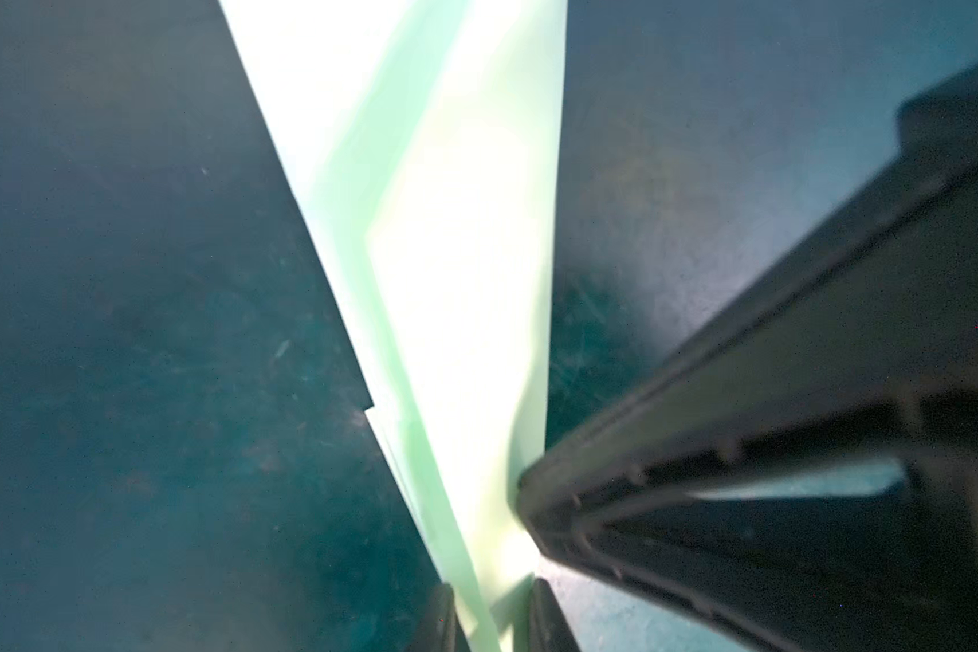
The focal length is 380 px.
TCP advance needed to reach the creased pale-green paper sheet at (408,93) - 0.04 m.
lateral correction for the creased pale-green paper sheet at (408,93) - Left.
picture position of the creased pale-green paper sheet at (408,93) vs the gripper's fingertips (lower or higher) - Higher.
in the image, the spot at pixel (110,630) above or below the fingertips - Below.
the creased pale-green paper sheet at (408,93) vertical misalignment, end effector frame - Up by 0.10 m.
